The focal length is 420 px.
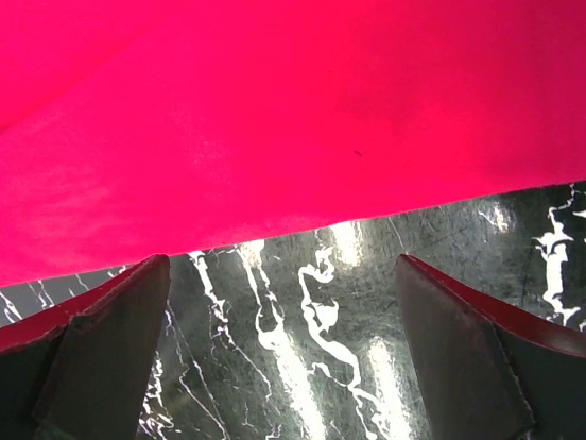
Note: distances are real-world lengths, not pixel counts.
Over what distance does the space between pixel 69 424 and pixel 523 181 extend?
0.166m

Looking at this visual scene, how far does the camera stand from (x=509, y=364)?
7.6cm

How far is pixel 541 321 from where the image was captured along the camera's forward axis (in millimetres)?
88

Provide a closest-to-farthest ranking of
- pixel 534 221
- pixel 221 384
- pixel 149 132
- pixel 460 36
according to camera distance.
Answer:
pixel 460 36 < pixel 534 221 < pixel 149 132 < pixel 221 384

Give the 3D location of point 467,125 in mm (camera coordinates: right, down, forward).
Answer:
(67, -36, 160)

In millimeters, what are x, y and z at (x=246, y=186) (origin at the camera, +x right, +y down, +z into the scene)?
(-24, -17, 214)

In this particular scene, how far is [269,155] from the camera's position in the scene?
0.658 ft

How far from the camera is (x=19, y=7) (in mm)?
212

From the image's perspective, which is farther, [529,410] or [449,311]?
[449,311]

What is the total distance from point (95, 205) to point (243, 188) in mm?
116

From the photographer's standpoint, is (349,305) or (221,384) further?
(221,384)

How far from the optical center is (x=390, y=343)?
9.14 inches

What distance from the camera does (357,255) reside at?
0.214m

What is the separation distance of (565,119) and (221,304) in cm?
21.1

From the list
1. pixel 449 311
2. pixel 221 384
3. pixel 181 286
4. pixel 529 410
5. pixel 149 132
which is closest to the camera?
pixel 529 410

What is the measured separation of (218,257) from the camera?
0.834 ft

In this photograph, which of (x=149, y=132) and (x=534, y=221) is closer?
(x=534, y=221)

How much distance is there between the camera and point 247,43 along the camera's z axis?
0.179 m

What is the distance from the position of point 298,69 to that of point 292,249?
96 millimetres

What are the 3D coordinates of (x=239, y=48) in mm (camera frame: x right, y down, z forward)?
(-24, -76, 181)

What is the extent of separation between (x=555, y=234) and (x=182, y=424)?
1.091 ft

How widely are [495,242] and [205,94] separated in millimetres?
150

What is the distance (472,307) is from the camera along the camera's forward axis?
0.095 meters
